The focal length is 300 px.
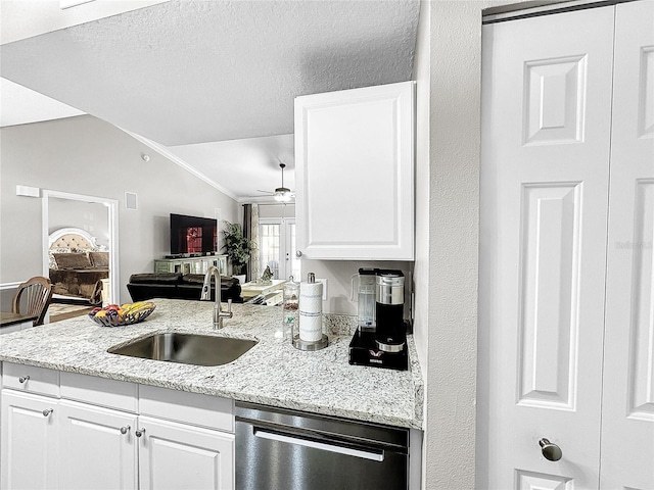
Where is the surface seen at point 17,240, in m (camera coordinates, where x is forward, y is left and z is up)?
(3.78, 3.86, 0.06)

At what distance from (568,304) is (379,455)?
676mm

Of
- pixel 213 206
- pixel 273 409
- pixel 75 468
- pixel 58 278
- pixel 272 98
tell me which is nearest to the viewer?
pixel 273 409

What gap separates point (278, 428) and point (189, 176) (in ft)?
21.7

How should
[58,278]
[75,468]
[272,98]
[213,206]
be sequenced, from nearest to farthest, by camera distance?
1. [75,468]
2. [272,98]
3. [58,278]
4. [213,206]

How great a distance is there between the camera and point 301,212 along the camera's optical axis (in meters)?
1.33

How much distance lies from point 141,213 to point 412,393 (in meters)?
5.87

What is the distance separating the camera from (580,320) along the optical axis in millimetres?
751

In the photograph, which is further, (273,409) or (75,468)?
(75,468)

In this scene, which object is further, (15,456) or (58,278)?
(58,278)

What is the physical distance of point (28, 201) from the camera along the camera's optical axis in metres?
3.88

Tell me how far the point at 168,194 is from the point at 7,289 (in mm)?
2912

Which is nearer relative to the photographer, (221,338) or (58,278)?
(221,338)

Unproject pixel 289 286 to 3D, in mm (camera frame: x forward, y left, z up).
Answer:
(1563, 193, -214)

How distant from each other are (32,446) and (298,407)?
1.26m

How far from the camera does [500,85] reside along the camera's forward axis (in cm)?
79

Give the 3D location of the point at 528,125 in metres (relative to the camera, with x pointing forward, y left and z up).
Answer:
(0.78, -0.52, 0.31)

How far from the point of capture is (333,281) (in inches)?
66.7

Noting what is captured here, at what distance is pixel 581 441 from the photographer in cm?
75

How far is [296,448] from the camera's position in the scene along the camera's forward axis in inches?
38.5

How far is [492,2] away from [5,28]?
192 centimetres

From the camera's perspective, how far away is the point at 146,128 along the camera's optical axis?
2186 millimetres

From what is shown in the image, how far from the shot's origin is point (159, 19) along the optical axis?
3.77ft
